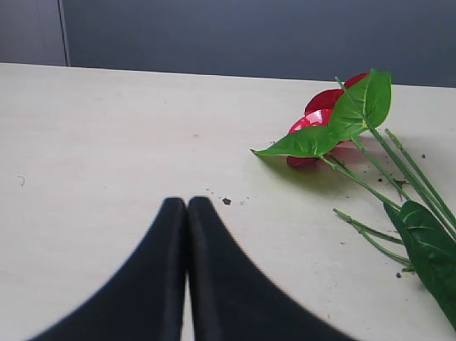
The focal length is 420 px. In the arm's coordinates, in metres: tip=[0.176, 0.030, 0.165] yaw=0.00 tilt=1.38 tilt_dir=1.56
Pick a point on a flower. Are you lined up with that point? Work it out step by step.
Flower: at (319, 119)
Spot straight below the gripper: below the picture
Error right in the picture ~ 0.162 m
Error up in the picture ~ 0.317 m
Picture right, in the arm's axes = (cos(yaw), sin(yaw)) = (cos(0.00), sin(0.00)) = (1.000, 0.000)
Picture up, in the arm's axes = (-sin(yaw), cos(yaw)) = (0.000, 1.000)
Move = error right * picture right + error up * picture up = 0.162 * (1.000, 0.000) + 0.317 * (0.000, 1.000) = (0.162, 0.317) m
New position = tip + move = (0.176, 0.030) + (0.162, 0.317) = (0.338, 0.347) m
Length of the move = sqrt(0.162**2 + 0.317**2) = 0.356 m
Lined up (within 0.02 m)? 0.356 >= 0.02, so no
